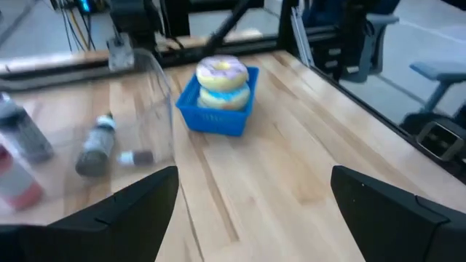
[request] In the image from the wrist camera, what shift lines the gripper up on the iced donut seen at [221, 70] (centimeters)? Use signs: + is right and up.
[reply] -3.2, 2.2
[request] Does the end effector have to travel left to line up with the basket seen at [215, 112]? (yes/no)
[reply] yes
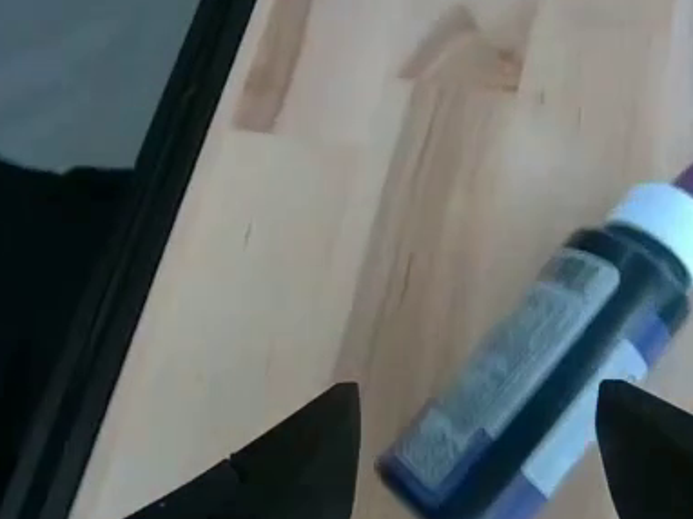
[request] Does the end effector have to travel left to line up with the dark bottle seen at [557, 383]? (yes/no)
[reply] no
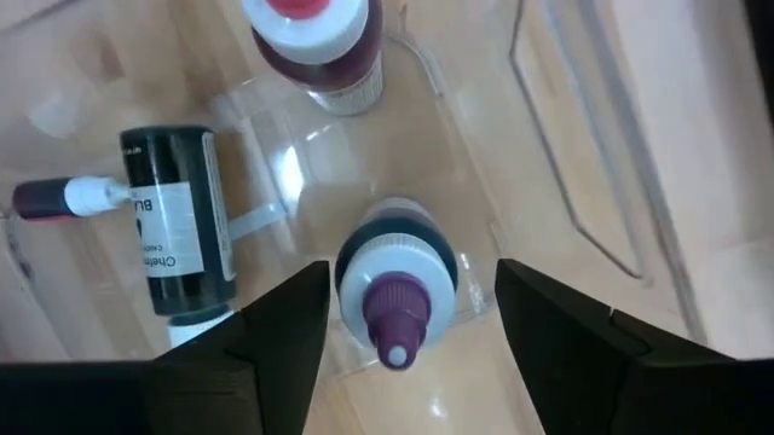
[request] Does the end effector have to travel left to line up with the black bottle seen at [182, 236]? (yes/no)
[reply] yes
